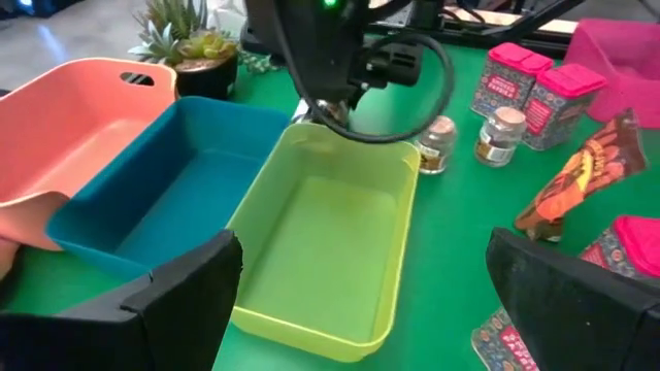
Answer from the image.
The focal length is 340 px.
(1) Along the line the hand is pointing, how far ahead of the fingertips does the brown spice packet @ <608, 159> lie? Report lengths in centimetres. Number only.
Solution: 13.8
